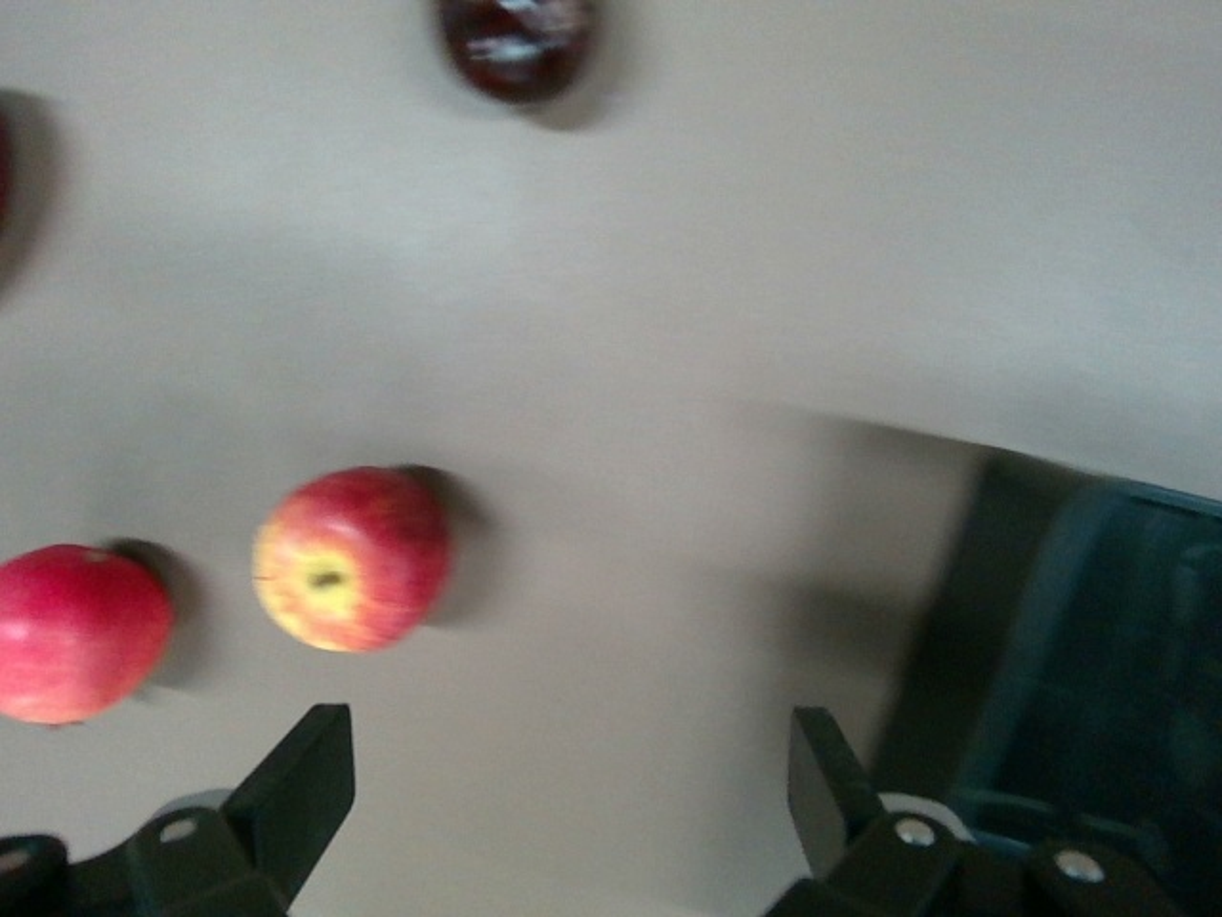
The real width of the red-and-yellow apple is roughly 8 cm.
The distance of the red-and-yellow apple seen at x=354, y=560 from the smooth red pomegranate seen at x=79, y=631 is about 14 cm.
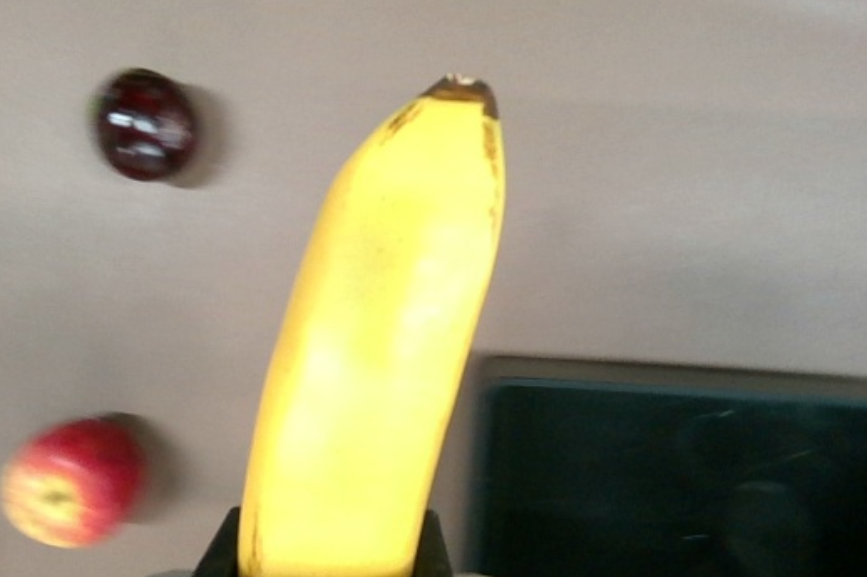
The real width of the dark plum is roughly 6 cm.
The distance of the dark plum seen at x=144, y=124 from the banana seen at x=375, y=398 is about 29 cm.
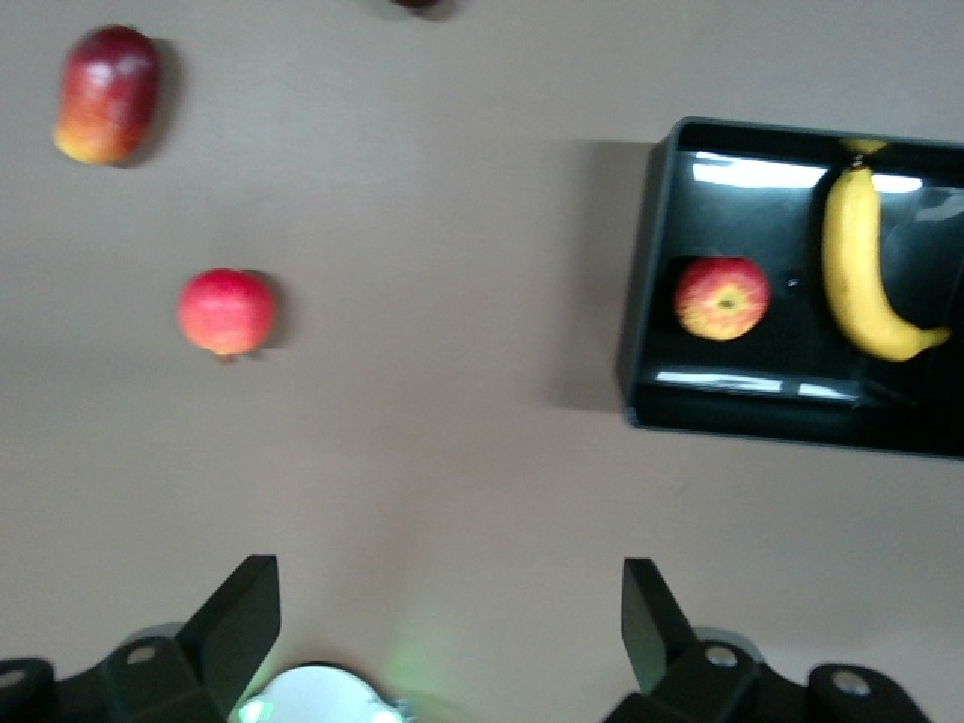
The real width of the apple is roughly 8 cm.
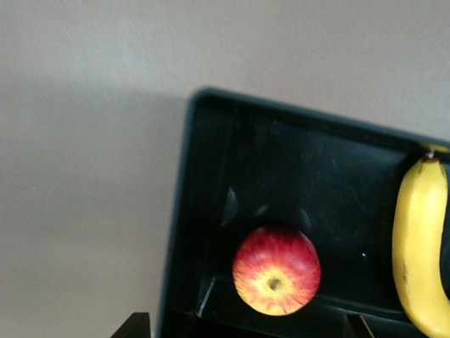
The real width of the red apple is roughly 7 cm.
